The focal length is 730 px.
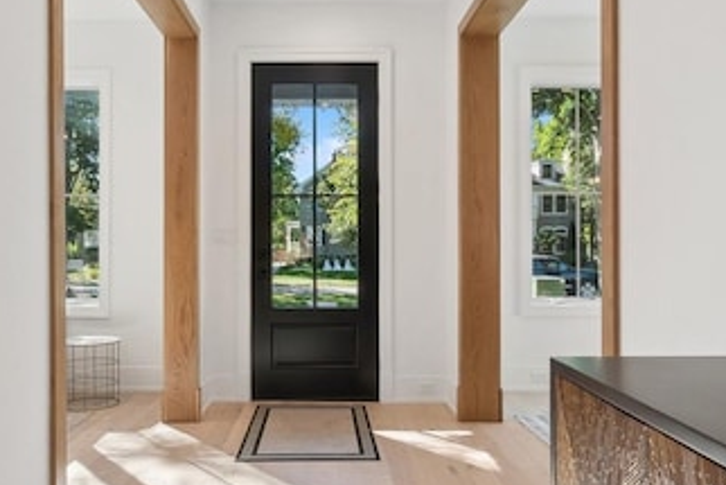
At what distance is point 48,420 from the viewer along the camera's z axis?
6.57 ft

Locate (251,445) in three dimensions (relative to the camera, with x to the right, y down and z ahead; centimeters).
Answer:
(-59, 106, 382)

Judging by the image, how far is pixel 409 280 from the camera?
4.97 m

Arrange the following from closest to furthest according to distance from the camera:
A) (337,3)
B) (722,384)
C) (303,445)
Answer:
(722,384) < (303,445) < (337,3)

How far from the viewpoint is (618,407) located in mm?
1166

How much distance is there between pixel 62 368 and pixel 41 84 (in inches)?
31.5

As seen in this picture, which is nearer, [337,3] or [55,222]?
[55,222]

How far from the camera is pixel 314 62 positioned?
16.1 feet

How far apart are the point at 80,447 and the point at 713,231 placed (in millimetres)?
3225

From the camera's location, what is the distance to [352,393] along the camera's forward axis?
4986 millimetres

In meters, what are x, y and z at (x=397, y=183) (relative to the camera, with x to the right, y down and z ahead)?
(0.22, -0.39, 4.93)

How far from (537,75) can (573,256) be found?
4.38ft

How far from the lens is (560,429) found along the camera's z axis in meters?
1.46

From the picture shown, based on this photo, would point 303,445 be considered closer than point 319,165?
Yes

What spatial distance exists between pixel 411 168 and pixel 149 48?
2.15 metres

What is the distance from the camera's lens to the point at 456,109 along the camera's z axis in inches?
181

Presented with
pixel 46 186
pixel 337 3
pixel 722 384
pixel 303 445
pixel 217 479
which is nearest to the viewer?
pixel 722 384

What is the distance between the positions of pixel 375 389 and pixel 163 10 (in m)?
2.77

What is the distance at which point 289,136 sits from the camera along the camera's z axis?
4910 millimetres

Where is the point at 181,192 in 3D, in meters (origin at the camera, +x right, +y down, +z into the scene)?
(-1.10, -0.30, 4.36)

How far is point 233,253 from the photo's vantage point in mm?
4862

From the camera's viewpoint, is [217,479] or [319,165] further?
[319,165]

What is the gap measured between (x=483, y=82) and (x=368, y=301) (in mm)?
1615
